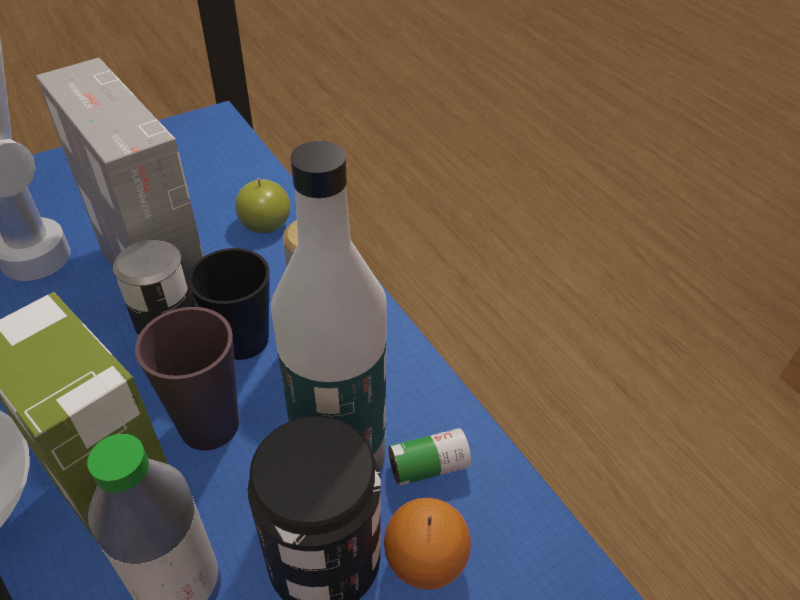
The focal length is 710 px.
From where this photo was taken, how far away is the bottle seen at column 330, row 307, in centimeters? roughly 43.4 centimeters
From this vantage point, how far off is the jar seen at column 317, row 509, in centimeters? roughly 42.4 centimeters
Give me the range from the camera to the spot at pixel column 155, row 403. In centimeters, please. roughly 63.7 centimeters
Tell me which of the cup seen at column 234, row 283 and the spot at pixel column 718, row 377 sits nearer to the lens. the cup seen at column 234, row 283
